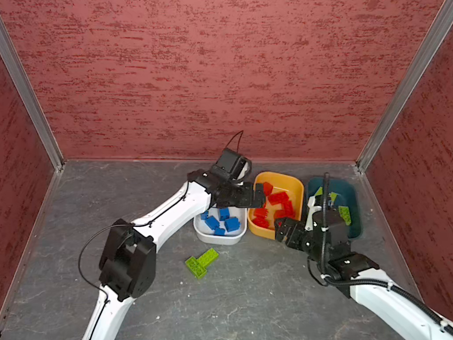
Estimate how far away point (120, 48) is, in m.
0.921
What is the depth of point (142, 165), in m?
1.235
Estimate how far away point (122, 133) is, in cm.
116.7
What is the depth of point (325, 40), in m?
0.901
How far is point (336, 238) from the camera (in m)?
0.648
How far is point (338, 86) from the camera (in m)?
1.020
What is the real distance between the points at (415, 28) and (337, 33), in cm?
21.6
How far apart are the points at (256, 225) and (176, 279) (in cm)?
29.3
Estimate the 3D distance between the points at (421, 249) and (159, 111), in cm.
93.2
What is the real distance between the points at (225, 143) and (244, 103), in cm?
18.8
